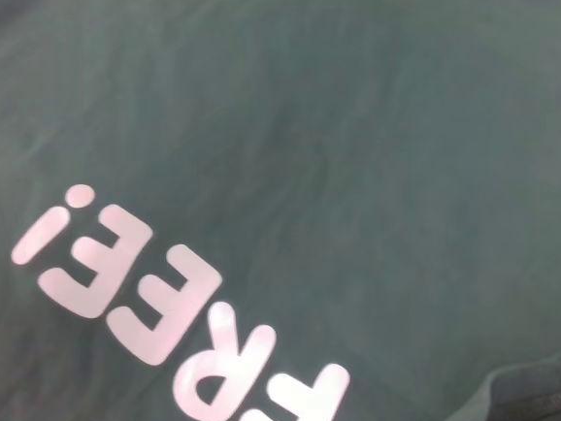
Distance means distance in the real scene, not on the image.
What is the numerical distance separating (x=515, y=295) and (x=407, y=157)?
3.50 inches

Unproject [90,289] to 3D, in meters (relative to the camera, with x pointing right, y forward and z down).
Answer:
(-0.093, 0.295, 0.039)

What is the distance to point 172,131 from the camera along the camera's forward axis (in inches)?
13.01

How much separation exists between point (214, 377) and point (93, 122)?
0.160 meters

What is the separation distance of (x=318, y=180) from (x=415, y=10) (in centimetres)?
13.2

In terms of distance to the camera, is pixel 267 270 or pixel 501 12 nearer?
pixel 267 270

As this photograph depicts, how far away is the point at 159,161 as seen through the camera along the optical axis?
322 mm

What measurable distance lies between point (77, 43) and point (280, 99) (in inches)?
5.18

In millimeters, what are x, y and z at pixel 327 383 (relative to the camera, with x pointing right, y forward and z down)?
(21, 264, 78)

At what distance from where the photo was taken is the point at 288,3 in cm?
36.7

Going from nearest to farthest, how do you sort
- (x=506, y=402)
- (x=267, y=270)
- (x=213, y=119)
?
1. (x=506, y=402)
2. (x=267, y=270)
3. (x=213, y=119)

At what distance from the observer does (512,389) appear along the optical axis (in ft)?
0.839

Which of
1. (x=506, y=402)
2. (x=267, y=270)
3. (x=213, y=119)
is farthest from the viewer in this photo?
(x=213, y=119)

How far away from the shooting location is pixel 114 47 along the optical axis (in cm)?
36.0

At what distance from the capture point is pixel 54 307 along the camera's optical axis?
292 millimetres

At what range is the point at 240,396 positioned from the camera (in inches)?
10.51

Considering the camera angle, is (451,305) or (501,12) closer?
(451,305)

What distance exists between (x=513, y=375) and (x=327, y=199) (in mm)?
121

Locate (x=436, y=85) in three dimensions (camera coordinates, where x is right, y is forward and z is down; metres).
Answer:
(0.088, 0.333, -0.071)

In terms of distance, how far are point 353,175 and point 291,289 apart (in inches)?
2.80

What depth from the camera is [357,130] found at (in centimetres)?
32.3

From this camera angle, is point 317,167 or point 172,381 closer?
point 172,381

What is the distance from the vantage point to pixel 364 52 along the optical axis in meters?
0.346
